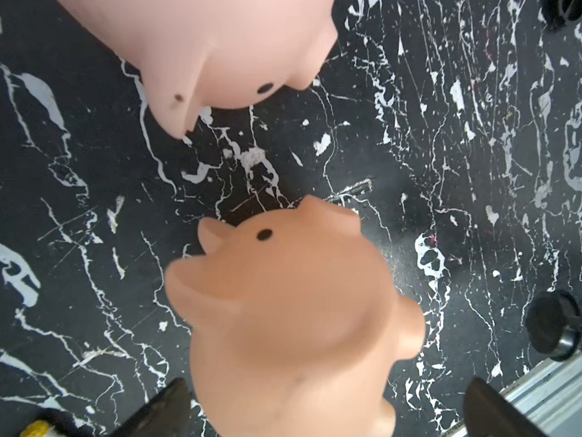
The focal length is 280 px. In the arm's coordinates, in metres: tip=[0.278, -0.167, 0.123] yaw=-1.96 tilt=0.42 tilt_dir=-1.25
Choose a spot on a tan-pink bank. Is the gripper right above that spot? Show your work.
Tan-pink bank: pixel (293, 333)
Where the gripper would land: (326, 387)
Offset right in the image ≈ -0.008 m
Offset up in the image ≈ 0.015 m
Image right, in the arm's axes = (cos(yaw), sin(yaw)) = (cos(-1.96), sin(-1.96)) = (-0.379, -0.925)
Image up, in the arm's axes = (-sin(yaw), cos(yaw)) = (0.925, -0.379)
Move = offset right × image right + offset up × image up = -0.008 × (-0.379, -0.925) + 0.015 × (0.925, -0.379) = (0.017, 0.002) m
Target = tip + move = (0.278, -0.167) + (0.017, 0.002) = (0.295, -0.165) m
Distance to move = √(0.017² + 0.002²) = 0.017 m
Lined up (within 0.02 m)? 0.017 < 0.02, so yes
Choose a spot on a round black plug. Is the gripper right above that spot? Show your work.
Round black plug: pixel (552, 325)
Where the gripper would land: (326, 387)
Offset right in the image ≈ 0.125 m
Offset up in the image ≈ -0.002 m
Image right, in the arm's axes = (cos(yaw), sin(yaw)) = (cos(-1.96), sin(-1.96)) = (-0.379, -0.925)
Image up, in the arm's axes = (-sin(yaw), cos(yaw)) = (0.925, -0.379)
Move = offset right × image right + offset up × image up = 0.125 × (-0.379, -0.925) + (-0.002) × (0.925, -0.379) = (-0.049, -0.115) m
Target = tip + move = (0.278, -0.167) + (-0.049, -0.115) = (0.229, -0.282) m
Distance to move = √((-0.049)² + (-0.115)²) = 0.125 m
Lined up (within 0.02 m)? 0.125 ≥ 0.02, so no
